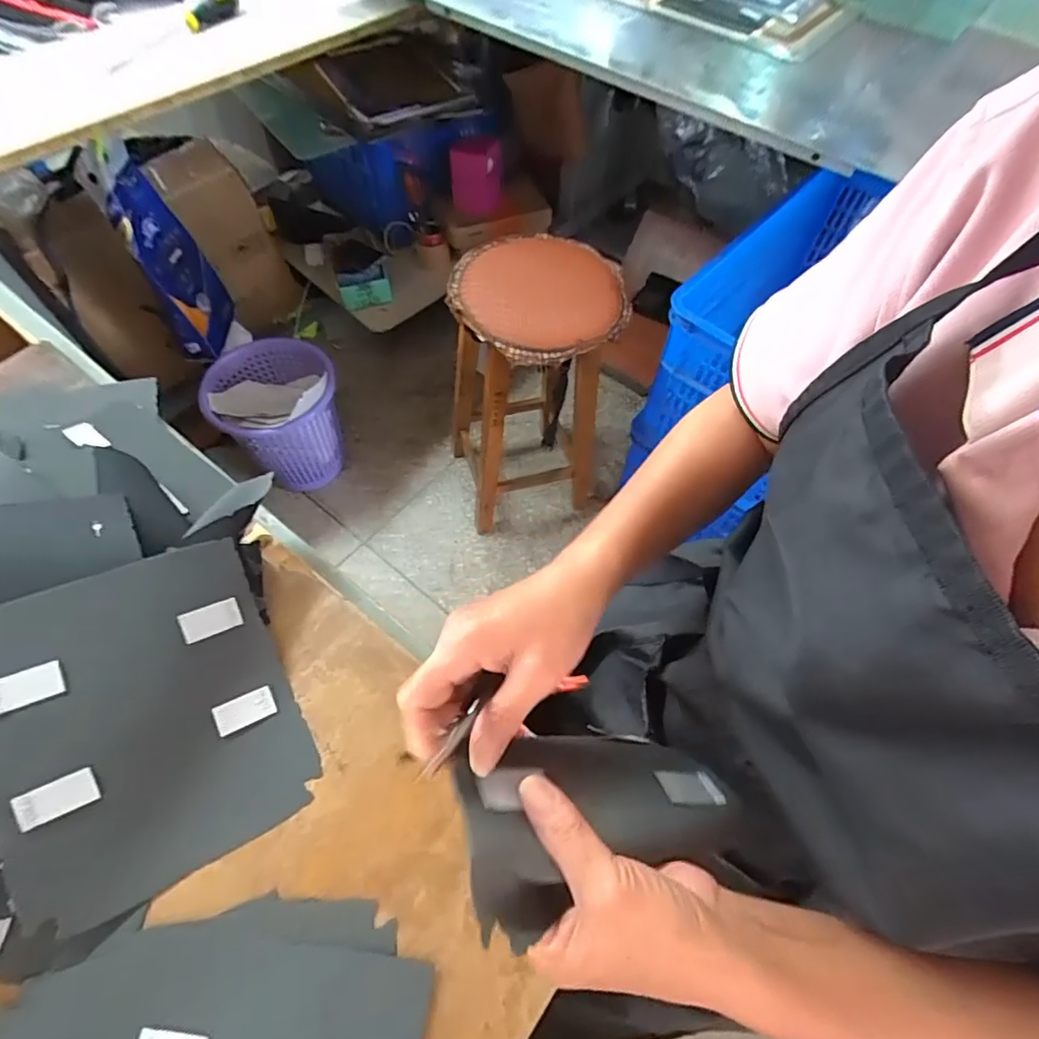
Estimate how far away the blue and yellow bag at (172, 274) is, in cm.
124.0
